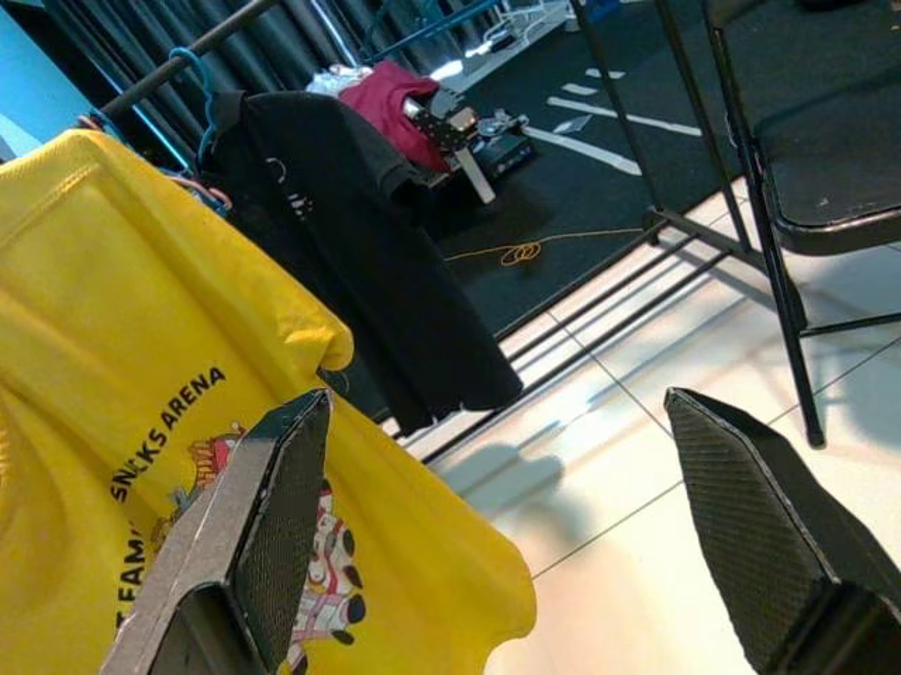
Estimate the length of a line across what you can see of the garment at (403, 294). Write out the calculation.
Actual size ≈ 62.5 cm
Endpoints: (238, 94), (497, 407)
Size in pixels = sqrt((497 - 238)^2 + (407 - 94)^2) = 406 px
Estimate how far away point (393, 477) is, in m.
0.508
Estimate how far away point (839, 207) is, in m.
0.669
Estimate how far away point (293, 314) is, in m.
0.432
